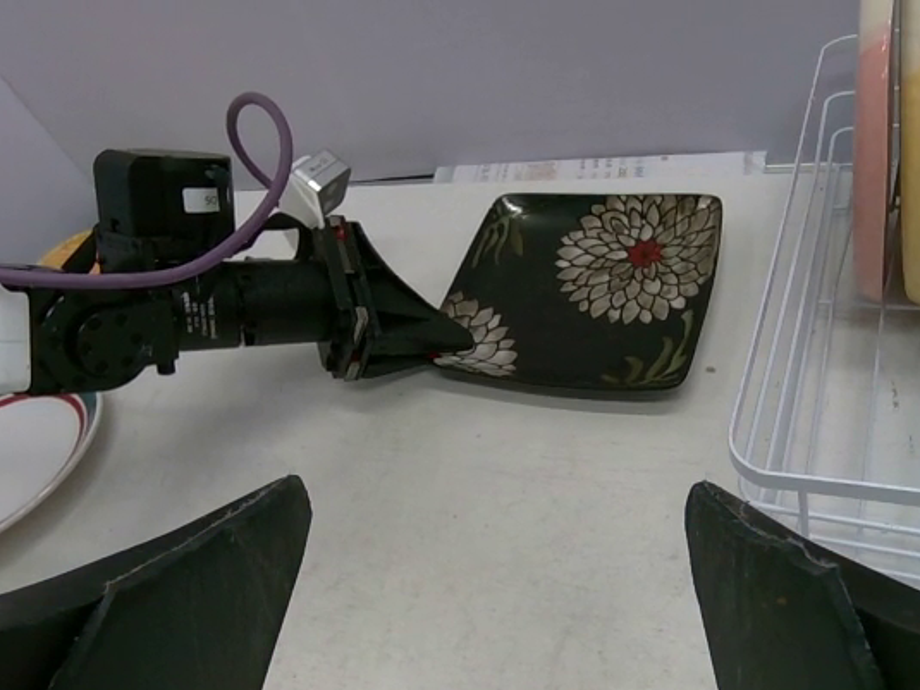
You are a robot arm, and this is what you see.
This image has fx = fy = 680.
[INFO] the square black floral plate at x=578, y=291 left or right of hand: Right.
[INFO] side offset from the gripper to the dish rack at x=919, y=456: Right 9.1 inches.
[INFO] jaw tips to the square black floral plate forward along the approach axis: 12.6 inches.
